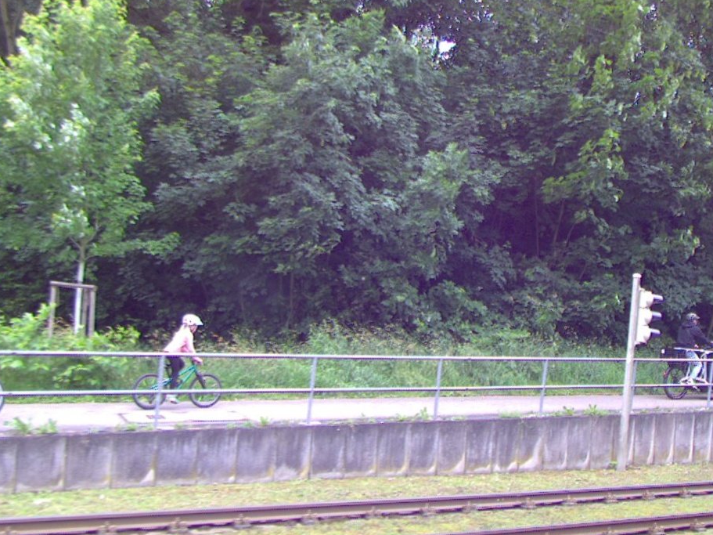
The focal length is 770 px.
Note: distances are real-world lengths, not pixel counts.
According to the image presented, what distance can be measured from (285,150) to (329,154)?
5.61ft

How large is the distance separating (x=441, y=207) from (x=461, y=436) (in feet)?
20.9

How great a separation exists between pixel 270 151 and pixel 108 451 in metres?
6.98

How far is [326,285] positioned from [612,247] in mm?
7747

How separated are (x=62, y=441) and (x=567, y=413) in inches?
295

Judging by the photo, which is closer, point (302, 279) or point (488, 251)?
point (302, 279)

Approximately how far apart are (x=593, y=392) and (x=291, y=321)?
22.0ft

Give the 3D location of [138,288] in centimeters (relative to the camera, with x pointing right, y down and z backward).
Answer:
(-547, 55, -1995)

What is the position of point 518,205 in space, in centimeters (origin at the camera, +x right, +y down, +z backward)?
(501, -181, -2364)

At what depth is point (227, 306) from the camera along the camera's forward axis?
695 inches

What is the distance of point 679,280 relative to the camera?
20.7 m

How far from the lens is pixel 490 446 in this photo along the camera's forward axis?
11.4 meters

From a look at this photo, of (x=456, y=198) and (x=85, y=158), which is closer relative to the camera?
(x=85, y=158)

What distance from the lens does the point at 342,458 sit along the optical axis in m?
10.4

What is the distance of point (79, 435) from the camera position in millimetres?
8864

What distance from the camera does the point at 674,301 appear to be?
19507 millimetres

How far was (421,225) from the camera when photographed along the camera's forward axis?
615 inches

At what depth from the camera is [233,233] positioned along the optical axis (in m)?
15.6

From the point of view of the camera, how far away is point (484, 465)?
11331mm

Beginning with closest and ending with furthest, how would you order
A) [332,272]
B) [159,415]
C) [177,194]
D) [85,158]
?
[159,415]
[85,158]
[177,194]
[332,272]

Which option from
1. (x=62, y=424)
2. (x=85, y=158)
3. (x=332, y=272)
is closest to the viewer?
(x=62, y=424)

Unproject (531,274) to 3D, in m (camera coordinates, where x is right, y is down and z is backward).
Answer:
(4.46, 0.17, -19.42)

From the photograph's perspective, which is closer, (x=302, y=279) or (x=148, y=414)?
(x=148, y=414)
